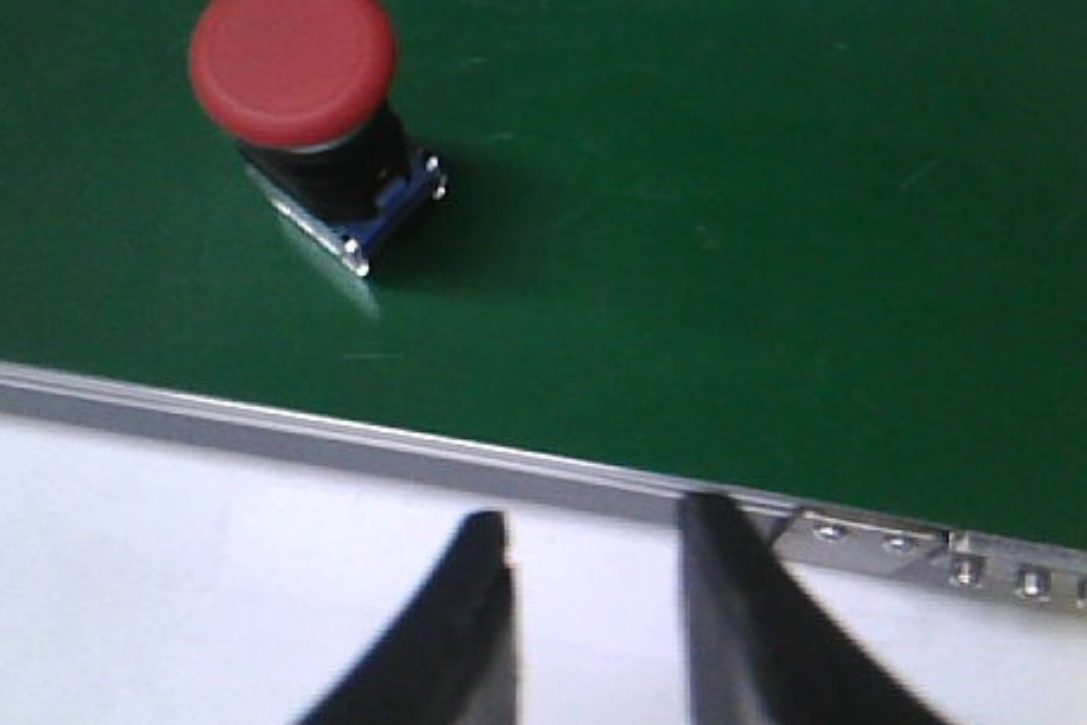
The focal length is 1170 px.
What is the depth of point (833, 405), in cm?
26.8
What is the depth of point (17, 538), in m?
0.329
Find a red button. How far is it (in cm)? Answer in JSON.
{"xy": [291, 53], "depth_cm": 20.6}
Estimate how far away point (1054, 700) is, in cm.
31.0
